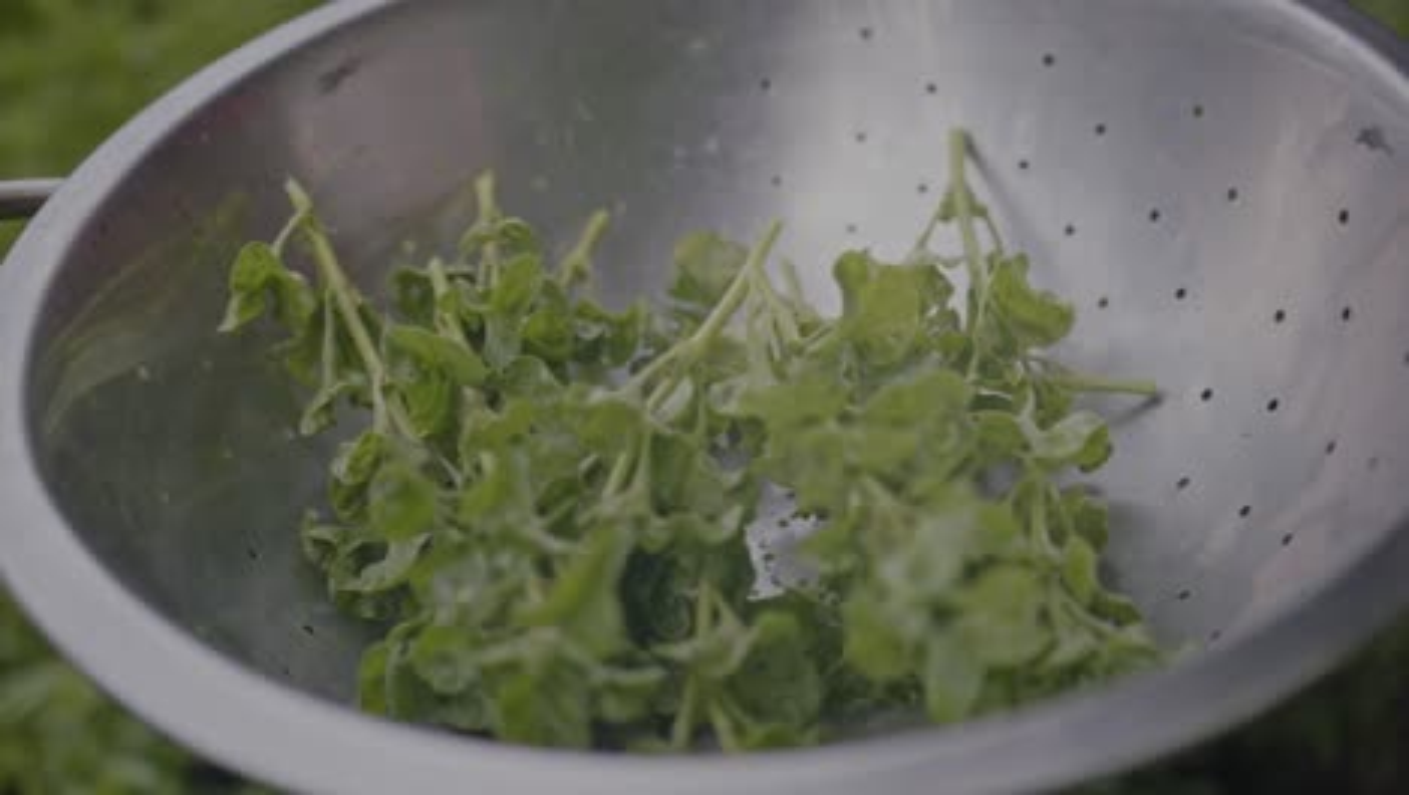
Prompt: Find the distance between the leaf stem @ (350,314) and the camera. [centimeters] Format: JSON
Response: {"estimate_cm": 52.2}

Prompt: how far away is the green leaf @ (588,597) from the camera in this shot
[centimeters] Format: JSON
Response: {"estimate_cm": 43.0}

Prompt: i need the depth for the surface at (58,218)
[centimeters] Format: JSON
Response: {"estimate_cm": 49.3}

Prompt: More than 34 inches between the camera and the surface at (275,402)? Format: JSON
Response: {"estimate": false}

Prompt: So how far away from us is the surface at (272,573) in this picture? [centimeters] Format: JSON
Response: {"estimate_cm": 50.3}

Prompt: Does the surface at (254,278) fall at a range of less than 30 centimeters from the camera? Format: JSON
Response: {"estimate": false}

